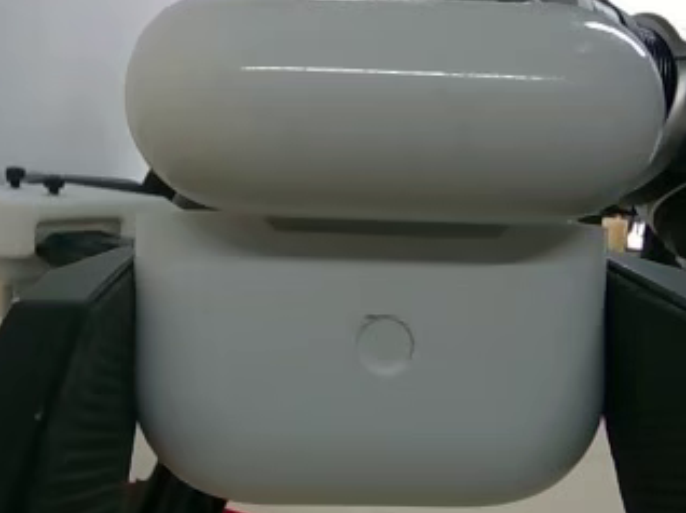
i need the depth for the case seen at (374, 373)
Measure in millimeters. About 86mm.
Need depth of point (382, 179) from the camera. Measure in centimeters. 7.9cm, roughly.
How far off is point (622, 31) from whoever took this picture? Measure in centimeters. It's 8.3cm away.
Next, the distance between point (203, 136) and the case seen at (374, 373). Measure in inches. The distance is about 1.1in.
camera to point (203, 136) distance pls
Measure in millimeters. Approximately 77mm.
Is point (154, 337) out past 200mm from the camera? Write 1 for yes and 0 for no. 0
